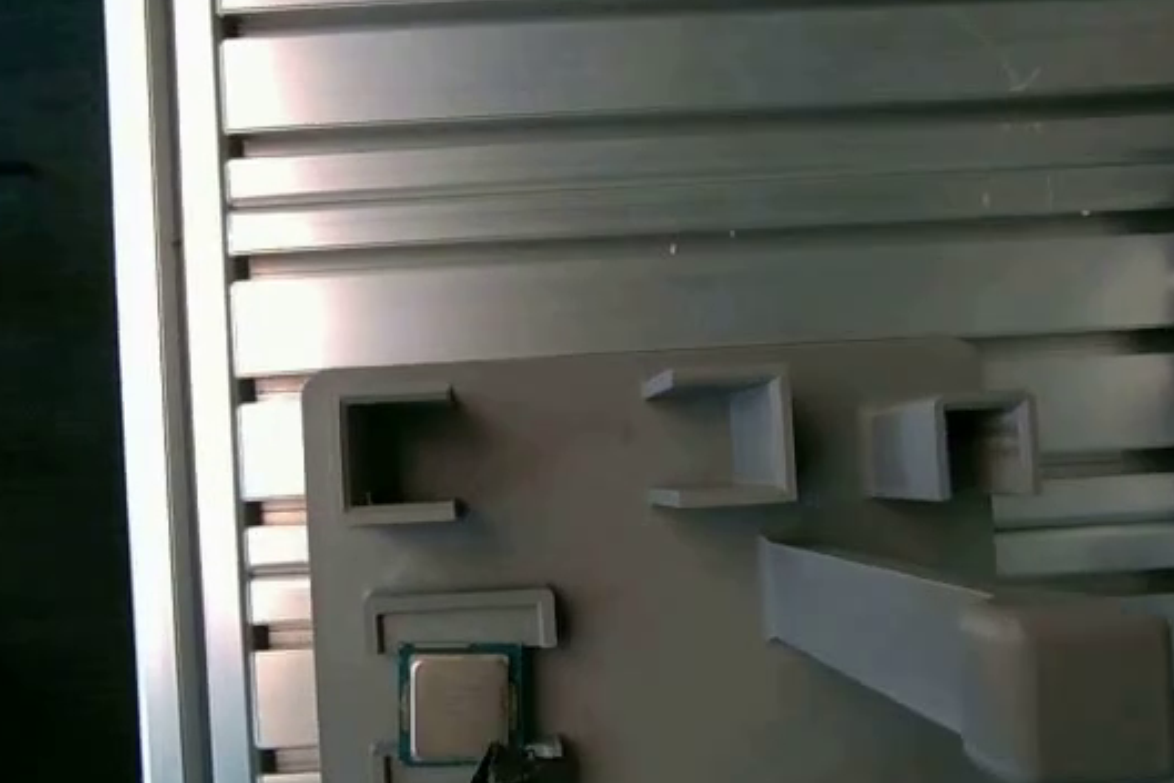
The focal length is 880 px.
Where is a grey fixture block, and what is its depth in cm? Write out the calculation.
Pixel: (942, 446)
Edge pixels: (865, 452), (1035, 442)
Size in pixels = sqrt((1035 - 865)^2 + (452 - 442)^2) = 170 px
True size: about 4.7 cm
Depth = focal length * true size / size in pixels = 880 * 4.7 / 170 = 24.3 cm
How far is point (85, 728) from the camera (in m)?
1.12
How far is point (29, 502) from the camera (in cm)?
112.8
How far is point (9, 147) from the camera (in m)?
1.14
